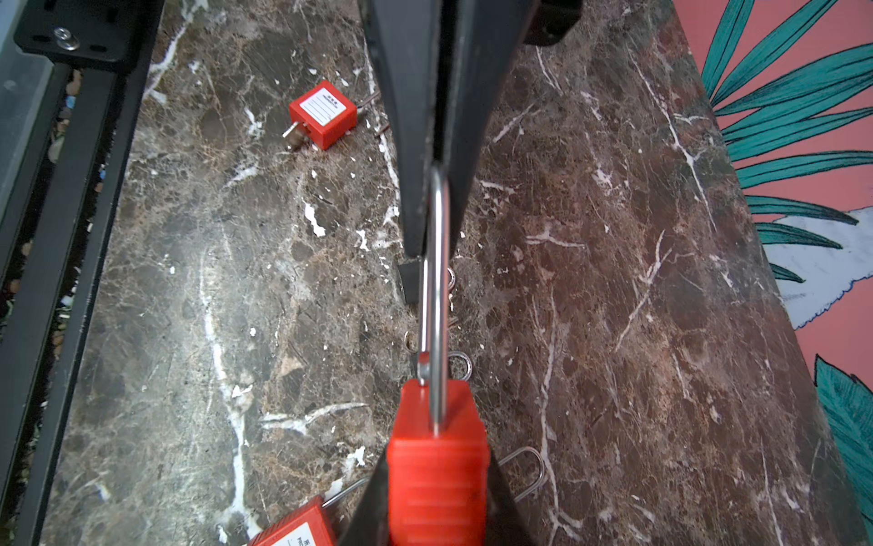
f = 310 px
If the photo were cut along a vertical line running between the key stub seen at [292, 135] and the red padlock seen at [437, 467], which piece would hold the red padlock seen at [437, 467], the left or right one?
right
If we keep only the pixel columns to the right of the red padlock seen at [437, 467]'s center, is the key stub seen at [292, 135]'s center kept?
no
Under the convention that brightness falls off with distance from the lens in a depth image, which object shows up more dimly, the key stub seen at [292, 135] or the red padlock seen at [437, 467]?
the key stub
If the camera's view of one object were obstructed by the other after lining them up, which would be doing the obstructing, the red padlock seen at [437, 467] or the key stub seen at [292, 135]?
the red padlock
